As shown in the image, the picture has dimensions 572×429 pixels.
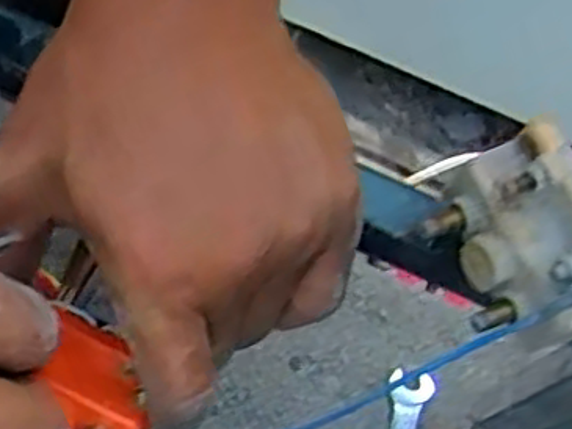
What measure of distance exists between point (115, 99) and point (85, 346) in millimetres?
81

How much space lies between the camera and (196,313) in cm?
25.6

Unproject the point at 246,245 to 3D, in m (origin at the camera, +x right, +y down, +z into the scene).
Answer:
(-0.012, 0.009, 0.260)

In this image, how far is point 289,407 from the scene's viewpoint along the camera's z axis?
40.3 cm

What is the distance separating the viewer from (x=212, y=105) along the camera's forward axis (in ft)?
0.83

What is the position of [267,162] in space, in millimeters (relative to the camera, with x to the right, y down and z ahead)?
(-6, -14, 262)

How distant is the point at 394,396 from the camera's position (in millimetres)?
410

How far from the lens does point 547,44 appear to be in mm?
1231

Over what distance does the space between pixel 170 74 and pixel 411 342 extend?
21.3 cm

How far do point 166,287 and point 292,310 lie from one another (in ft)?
0.20

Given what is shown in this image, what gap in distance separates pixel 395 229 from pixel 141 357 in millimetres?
92

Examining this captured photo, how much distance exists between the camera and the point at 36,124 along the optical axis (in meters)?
0.27

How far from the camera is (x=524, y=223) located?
26.5cm

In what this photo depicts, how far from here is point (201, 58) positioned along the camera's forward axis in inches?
9.99

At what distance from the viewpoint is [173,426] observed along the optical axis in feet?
0.92

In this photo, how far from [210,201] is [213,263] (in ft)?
0.06

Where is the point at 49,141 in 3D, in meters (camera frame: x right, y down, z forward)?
(-0.068, -0.021, 0.260)

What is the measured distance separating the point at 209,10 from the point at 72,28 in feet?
0.14
